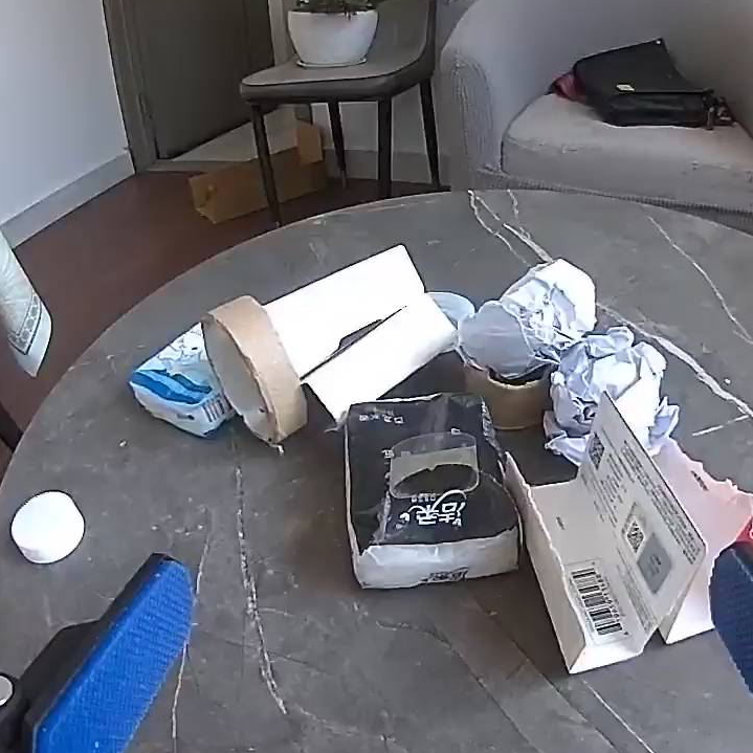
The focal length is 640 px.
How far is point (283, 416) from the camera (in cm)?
24.3
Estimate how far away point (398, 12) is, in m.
1.477
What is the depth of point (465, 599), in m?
0.200
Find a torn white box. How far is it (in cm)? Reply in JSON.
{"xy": [620, 540], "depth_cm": 19.8}
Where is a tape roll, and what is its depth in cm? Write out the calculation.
Pixel: (253, 368)
Edge pixels: (223, 303), (286, 438)
Size in the image = sqrt((286 - 223)**2 + (438 - 303)**2) = 149 px
Actual size ~ 5.8 cm
Distance = focal length * actual size / size in the image = 640 * 5.8 / 149 = 24.9 cm
